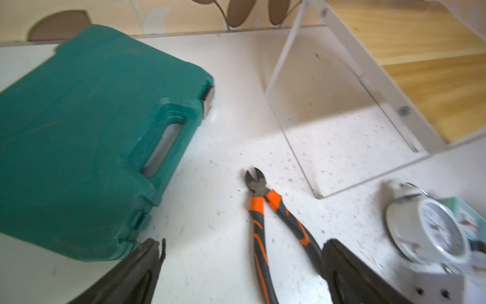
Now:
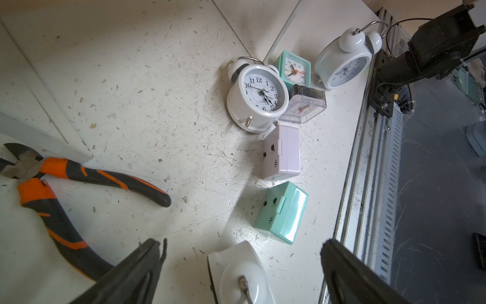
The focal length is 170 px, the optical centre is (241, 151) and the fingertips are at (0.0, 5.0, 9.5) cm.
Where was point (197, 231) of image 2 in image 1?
out of view
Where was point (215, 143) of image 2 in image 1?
[367, 243]
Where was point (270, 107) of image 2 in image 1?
[444, 247]
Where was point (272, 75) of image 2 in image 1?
[448, 216]
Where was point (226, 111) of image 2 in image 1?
[383, 222]
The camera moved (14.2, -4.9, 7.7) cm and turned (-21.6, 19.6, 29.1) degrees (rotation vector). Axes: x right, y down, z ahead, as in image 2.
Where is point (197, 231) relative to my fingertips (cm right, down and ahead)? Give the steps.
In image 1: out of view, so can't triangulate
Depth: about 20.5 cm
Right of the camera: about -5.4 cm
Down from the camera: about 9.1 cm
Offset = (right, down, depth) - fingertips = (-5.4, 9.1, 20.5) - (0.0, 5.0, 9.5) = (-5.4, 4.1, 11.0) cm
Between the fingers? no
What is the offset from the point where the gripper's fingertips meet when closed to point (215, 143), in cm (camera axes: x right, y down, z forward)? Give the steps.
In image 1: (367, 243)
Lens distortion: small
Corrected for the turn = (367, 243) rotated by (21.6, -19.6, -29.1) degrees = (297, 122)
Shift in x = 297 - 215 = 82 px
Pixels from centre = 297 - 241 = 56 px
Depth = (focal length * move right - pixels from centre * move ahead) / shift = (170 * 14.2 - 56 * 7.7) / 82 = (2414 - 431.2) / 82 = 1982.8 / 82 = 24.2 cm
Right of the camera = (x - centre x) * depth / focal length = (215 - 241) * 24.2 / 170 = -3.7 cm
Down from the camera = (y - centre y) * depth / focal length = (143 - 151) * 24.2 / 170 = -1.1 cm
Offset = (right, down, depth) - fingertips = (-3.7, -1.1, 24.2) - (0.0, 5.0, 9.5) = (-3.7, -6.1, 14.7) cm
Between the fingers? no
